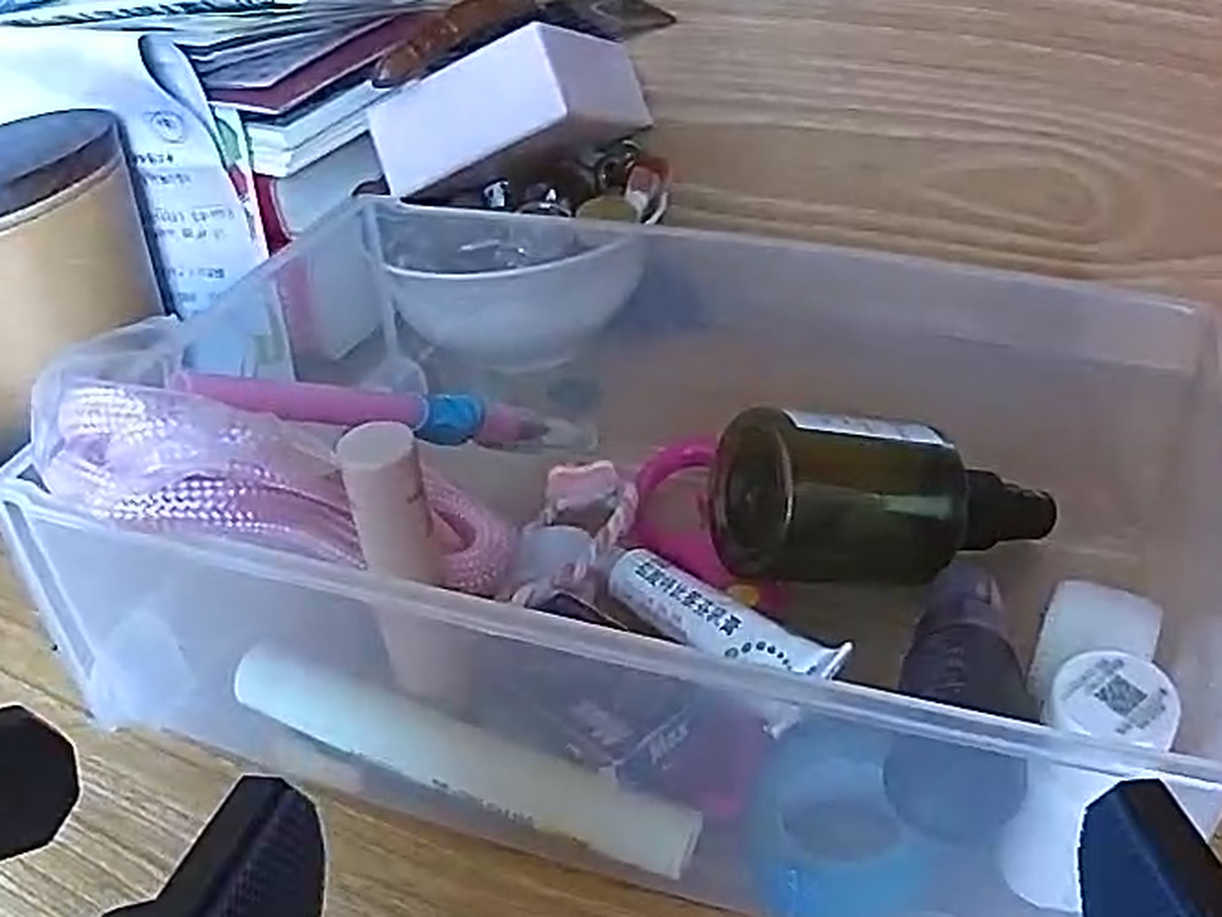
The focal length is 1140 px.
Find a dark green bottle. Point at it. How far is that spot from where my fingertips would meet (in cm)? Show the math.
Where the fingertips would meet: pixel (704, 817), depth ≈ 12.9 cm
Dark green bottle: pixel (847, 499), depth ≈ 25.6 cm
Ahead = object depth - fingertip depth = 25.6 - 12.9 = 12.7 cm
Right of the fingertips ≈ 3.3 cm
Down from the fingertips ≈ -3.7 cm
Straight-line distance = √(ahead² + right² + down²) = √(12.7² + 3.3² + (-3.7)²) = 13.6 cm
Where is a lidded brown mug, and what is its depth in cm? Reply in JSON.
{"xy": [19, 278], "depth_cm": 29.2}
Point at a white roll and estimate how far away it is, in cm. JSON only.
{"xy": [1114, 693], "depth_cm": 19.5}
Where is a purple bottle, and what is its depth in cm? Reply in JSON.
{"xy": [967, 647], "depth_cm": 22.1}
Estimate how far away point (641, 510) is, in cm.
32.1
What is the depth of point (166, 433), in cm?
19.8
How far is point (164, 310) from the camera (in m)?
0.389
